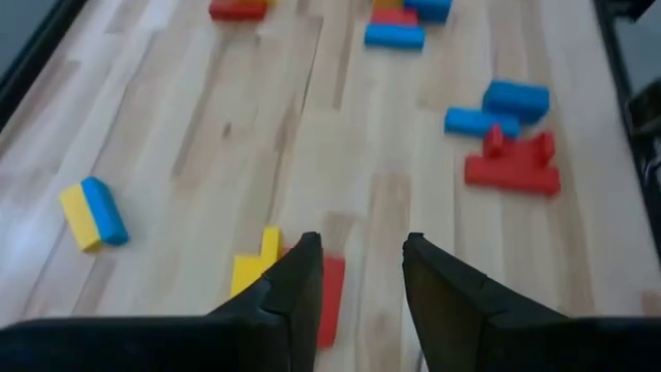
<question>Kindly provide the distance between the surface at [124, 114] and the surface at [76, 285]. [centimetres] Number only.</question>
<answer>20.4</answer>
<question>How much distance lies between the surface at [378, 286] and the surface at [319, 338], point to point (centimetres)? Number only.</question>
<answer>7.1</answer>
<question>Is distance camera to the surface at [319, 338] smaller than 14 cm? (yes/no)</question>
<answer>No.</answer>
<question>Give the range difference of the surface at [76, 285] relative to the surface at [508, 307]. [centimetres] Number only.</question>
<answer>26.2</answer>
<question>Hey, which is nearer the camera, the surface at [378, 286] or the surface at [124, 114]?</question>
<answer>surface at [378, 286]</answer>
